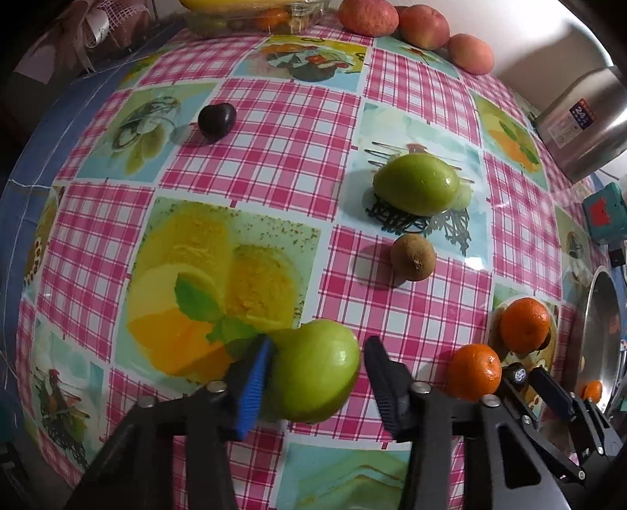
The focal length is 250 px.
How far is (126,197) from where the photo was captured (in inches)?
5.37

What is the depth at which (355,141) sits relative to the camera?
0.161 meters

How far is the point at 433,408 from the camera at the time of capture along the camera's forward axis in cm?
5.9

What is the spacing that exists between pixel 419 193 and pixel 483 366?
103 mm

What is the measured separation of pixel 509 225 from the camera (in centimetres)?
15.7

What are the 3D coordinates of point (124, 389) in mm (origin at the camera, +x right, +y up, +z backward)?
(-122, -82, -103)

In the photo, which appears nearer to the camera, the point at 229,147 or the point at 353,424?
the point at 353,424

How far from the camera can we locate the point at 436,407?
2.32 inches

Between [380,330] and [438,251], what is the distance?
0.064m

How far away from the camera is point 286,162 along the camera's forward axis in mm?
151

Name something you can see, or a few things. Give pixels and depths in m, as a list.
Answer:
- kiwi (413, 256): 0.119 m
- dark plum (216, 120): 0.137 m
- green fruit (313, 370): 0.088 m

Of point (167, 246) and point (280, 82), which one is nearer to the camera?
point (167, 246)

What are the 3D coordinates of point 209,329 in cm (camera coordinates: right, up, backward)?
(-5.7, -4.0, -12.1)

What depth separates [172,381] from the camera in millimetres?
110

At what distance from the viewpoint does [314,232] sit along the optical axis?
0.140 metres

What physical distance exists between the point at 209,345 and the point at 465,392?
0.479 feet

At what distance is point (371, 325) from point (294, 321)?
0.141 feet

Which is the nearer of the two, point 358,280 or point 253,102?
point 358,280
